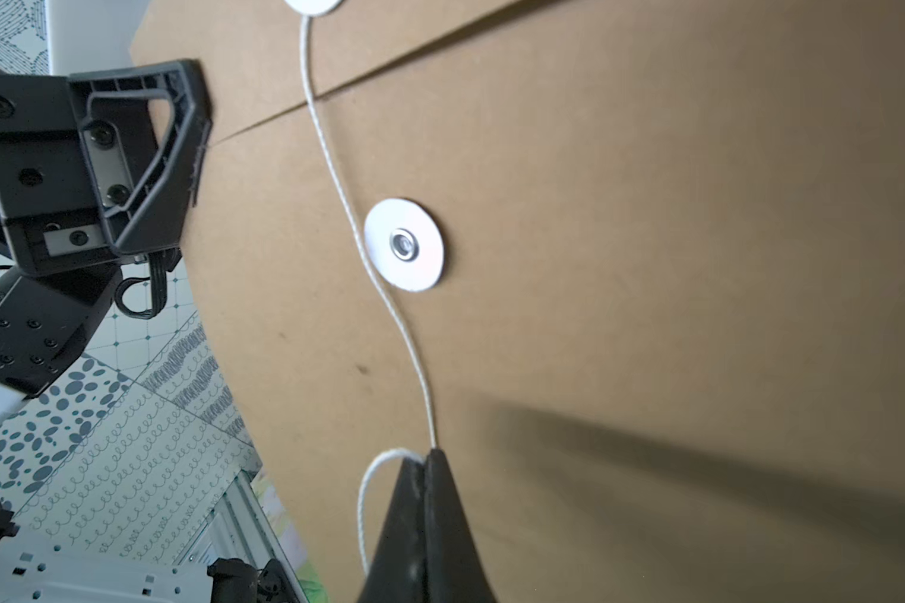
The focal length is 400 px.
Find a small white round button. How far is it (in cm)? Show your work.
Position in the image: (401, 233)
Endpoints: (387, 199), (421, 290)
Apparent size = √((421 − 387)² + (290 − 199)²) = 97 px
Actual size ≈ 2.2 cm
Distance from the camera = focal length × actual size / apparent size = 400 × 2.2 / 97 = 9.1 cm
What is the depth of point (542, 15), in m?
0.060
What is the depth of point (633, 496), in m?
0.084
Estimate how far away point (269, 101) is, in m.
0.108
